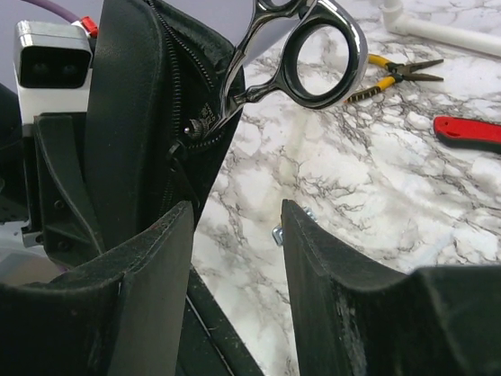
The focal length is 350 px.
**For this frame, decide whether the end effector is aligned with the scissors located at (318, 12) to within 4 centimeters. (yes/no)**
no

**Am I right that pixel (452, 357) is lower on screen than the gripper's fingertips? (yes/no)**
yes

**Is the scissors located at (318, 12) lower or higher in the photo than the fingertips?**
higher

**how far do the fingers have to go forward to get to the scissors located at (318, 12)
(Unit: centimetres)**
1.2

